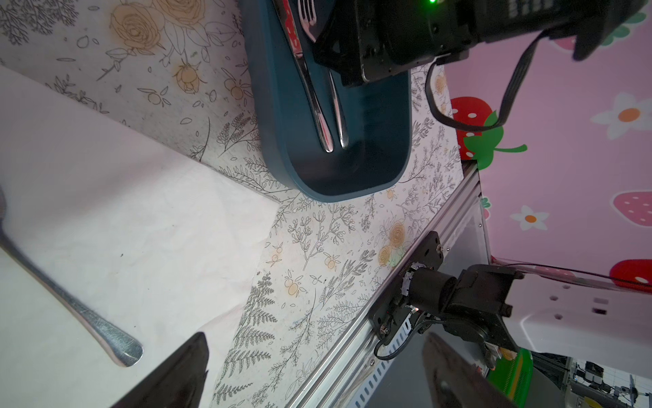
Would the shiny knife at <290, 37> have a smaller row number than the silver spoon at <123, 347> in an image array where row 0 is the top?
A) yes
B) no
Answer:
A) yes
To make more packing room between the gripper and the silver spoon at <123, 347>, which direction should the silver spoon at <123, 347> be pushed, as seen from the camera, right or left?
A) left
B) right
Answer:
A) left
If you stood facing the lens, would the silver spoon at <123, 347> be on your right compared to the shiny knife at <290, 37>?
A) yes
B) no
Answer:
A) yes
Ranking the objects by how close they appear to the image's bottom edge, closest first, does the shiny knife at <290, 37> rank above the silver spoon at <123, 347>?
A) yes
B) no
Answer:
B) no
